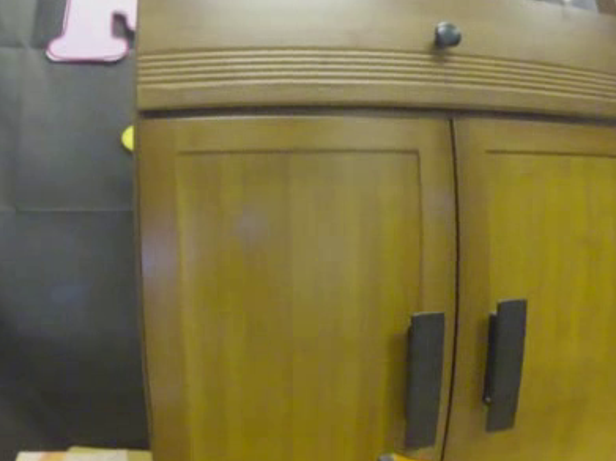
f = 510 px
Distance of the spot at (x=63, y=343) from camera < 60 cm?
Nope
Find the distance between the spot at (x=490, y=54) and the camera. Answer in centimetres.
47.5 cm
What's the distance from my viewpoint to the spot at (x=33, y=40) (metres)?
0.889 m
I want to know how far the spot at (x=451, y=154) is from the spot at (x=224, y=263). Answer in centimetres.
24.3 cm
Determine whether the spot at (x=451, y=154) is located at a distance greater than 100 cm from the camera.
Nope
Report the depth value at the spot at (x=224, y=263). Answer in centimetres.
43.2 cm
